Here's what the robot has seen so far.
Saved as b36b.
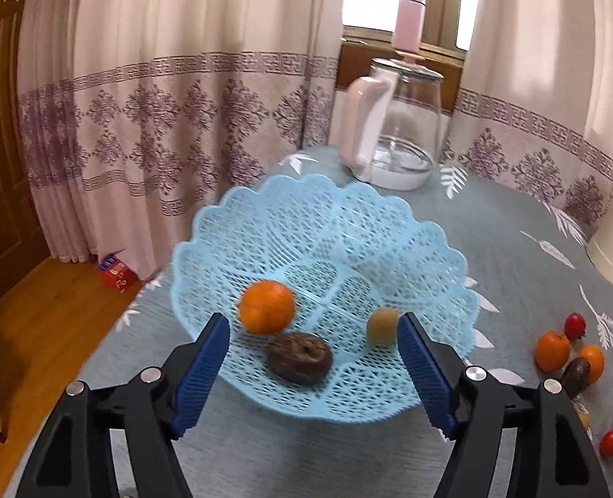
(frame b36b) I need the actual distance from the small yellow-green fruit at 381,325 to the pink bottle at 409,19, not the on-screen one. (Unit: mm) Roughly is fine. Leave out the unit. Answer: 627
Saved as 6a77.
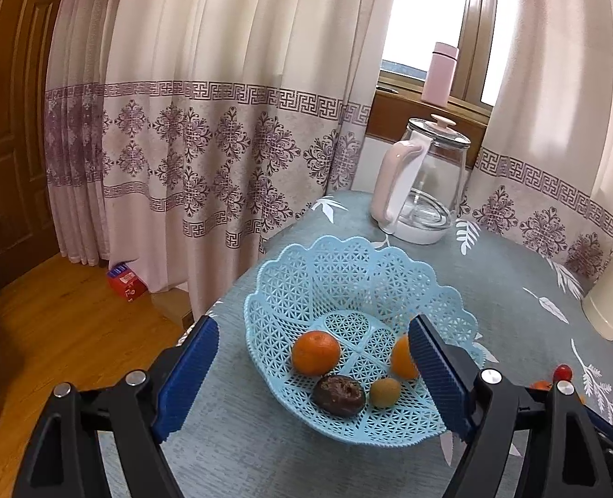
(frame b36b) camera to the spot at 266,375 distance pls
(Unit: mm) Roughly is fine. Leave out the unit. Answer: 163
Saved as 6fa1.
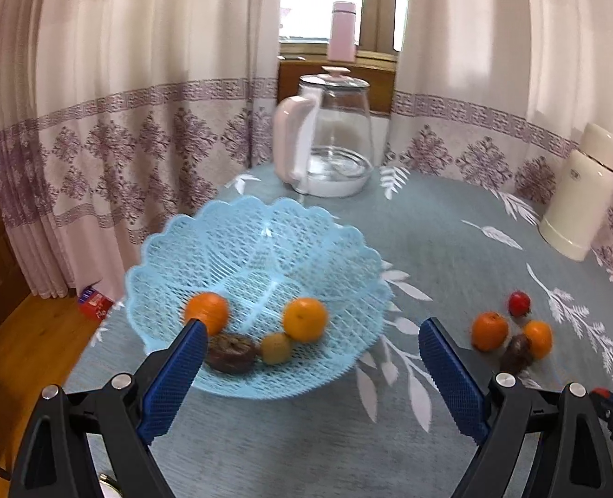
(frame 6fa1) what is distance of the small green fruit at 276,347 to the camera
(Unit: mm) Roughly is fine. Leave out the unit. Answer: 206
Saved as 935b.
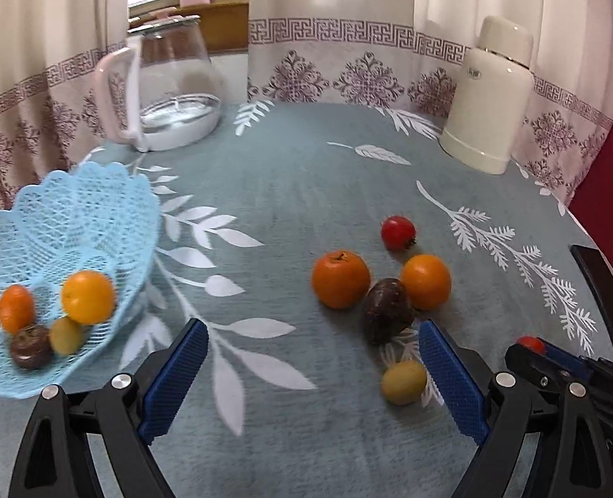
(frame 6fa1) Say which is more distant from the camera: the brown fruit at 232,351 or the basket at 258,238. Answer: basket
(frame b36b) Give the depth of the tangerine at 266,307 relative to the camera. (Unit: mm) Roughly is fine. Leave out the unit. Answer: 181
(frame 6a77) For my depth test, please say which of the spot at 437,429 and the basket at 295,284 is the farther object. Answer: basket at 295,284
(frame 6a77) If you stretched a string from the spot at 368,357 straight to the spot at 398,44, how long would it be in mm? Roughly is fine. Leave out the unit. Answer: 804
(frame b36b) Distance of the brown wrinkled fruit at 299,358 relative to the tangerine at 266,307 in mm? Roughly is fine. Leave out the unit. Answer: 40
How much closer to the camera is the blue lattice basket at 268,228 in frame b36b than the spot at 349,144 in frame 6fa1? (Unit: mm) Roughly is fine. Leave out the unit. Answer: 209
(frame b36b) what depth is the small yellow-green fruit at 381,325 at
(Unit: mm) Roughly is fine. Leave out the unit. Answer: 190
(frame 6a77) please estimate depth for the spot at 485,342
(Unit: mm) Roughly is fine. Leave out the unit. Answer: 287
